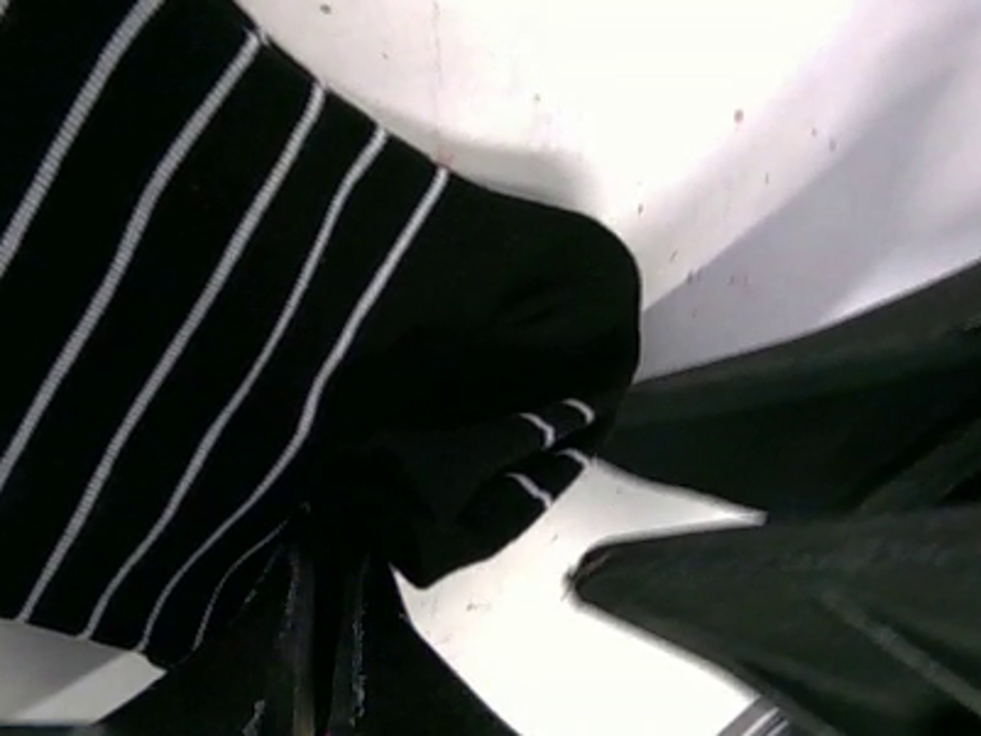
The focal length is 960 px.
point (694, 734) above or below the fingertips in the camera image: below
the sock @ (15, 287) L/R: left
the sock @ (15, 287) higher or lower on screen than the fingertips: higher
